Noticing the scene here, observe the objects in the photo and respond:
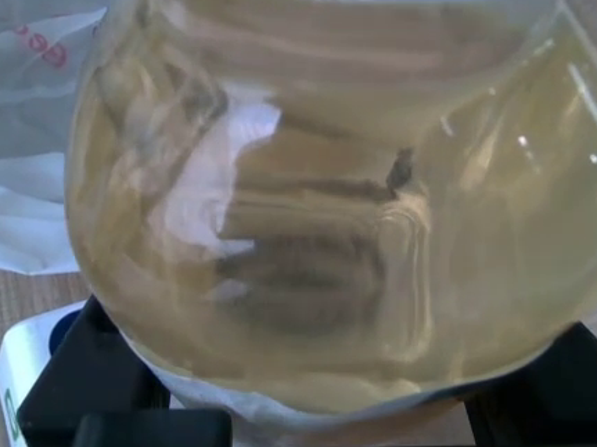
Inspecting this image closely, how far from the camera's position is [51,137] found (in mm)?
249

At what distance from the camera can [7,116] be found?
23.9 cm

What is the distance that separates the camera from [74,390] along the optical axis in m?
0.068

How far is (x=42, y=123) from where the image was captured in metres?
0.251

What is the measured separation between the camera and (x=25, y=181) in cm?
21.5

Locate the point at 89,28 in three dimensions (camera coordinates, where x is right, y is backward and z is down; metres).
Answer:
(-0.141, -0.291, -0.132)

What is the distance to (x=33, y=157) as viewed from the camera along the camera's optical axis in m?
0.229

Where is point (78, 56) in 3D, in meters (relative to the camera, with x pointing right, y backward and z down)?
(-0.145, -0.282, -0.110)

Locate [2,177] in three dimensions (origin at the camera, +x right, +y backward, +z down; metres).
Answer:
(-0.147, -0.211, -0.023)

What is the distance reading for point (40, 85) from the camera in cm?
26.4

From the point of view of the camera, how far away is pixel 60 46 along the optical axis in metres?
0.276

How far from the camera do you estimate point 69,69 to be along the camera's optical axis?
0.277 meters
